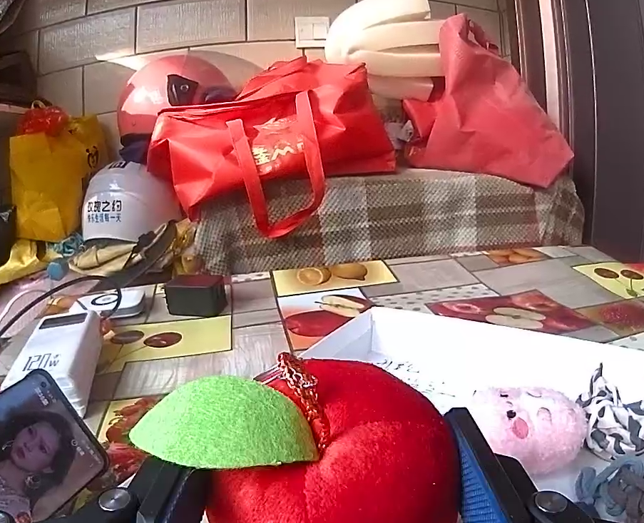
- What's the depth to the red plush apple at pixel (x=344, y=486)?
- ~3.2 inches
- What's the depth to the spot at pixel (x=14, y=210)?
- ~28.7 inches
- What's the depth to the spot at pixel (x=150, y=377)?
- ~13.9 inches
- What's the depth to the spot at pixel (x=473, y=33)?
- ~29.5 inches
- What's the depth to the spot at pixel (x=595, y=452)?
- ~8.2 inches
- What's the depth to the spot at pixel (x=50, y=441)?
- ~7.8 inches
